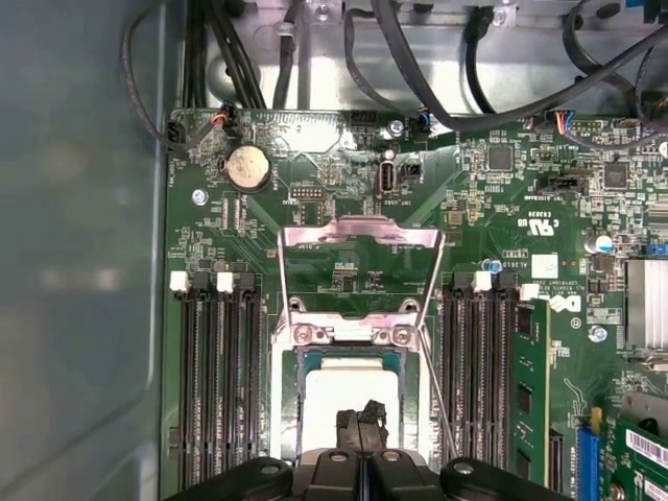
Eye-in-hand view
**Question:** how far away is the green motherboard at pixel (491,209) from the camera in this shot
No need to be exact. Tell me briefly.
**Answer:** 8 inches from the camera.

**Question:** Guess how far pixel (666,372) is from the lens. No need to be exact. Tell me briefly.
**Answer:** 8 inches or so.

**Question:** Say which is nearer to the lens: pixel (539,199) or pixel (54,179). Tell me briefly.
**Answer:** pixel (54,179)

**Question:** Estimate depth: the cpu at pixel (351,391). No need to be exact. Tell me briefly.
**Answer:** That's 8 inches.

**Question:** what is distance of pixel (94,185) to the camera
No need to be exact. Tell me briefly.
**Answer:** Maybe 6 inches.

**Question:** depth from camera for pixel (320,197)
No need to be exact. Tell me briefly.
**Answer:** Maybe 8 inches.

